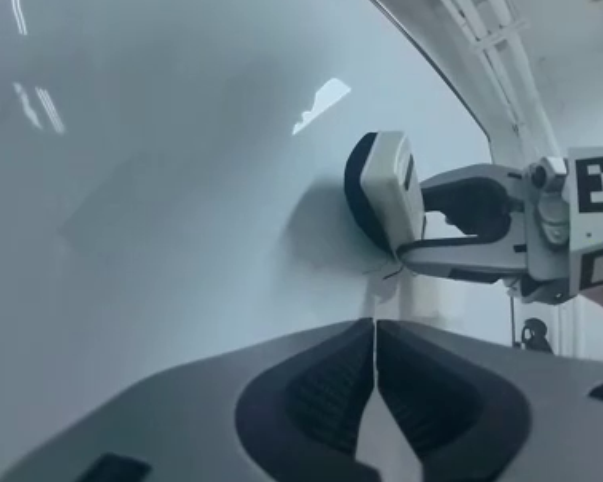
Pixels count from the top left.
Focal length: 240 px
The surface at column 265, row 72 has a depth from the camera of 0.167 m.
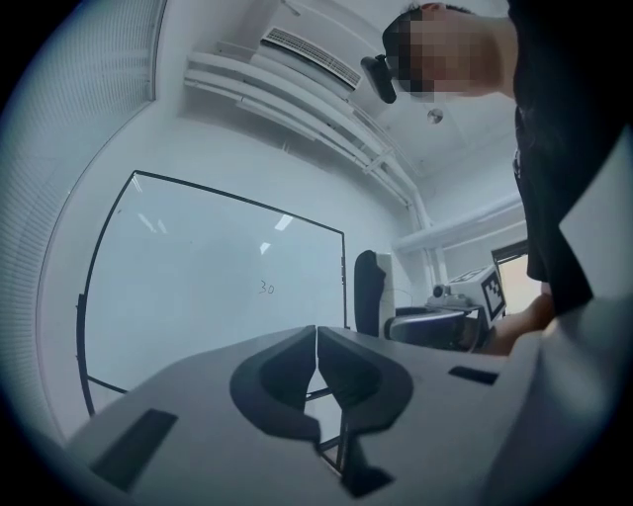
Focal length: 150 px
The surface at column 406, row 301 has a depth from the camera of 1.800 m.
